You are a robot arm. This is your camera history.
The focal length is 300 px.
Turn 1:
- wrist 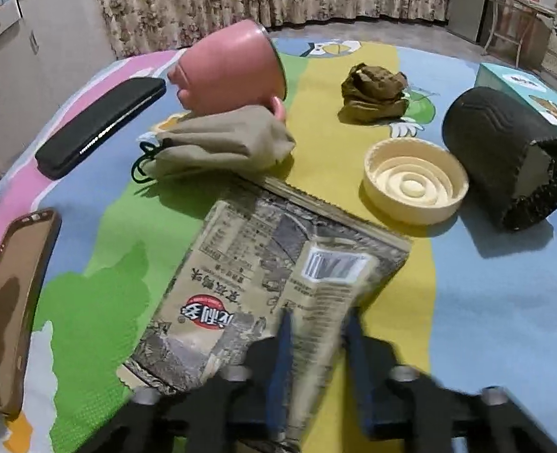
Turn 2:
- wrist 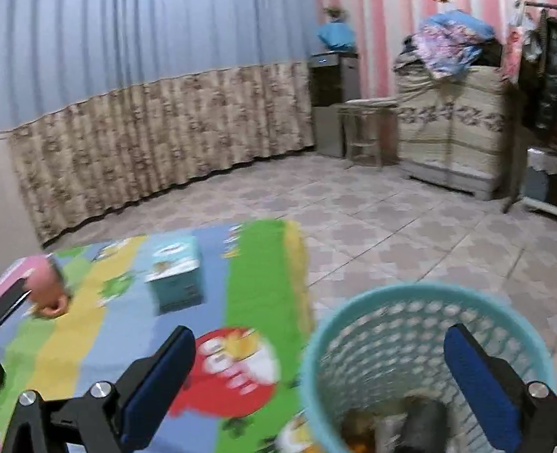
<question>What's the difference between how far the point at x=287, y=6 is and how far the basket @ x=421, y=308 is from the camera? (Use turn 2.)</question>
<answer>about 212.2 centimetres</answer>
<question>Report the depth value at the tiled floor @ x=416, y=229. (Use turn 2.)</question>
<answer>about 142.0 centimetres</answer>
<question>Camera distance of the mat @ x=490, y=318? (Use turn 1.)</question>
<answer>about 11.0 centimetres</answer>
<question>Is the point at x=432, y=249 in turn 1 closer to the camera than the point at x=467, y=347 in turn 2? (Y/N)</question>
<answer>N</answer>
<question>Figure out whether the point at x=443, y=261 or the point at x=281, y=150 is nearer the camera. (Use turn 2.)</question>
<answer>the point at x=443, y=261</answer>
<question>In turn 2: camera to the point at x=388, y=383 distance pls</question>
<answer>about 38.0 centimetres</answer>
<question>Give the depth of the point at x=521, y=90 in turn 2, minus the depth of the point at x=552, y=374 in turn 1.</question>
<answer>119.7 centimetres</answer>
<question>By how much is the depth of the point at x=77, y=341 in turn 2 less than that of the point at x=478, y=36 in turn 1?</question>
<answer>142.4 centimetres</answer>
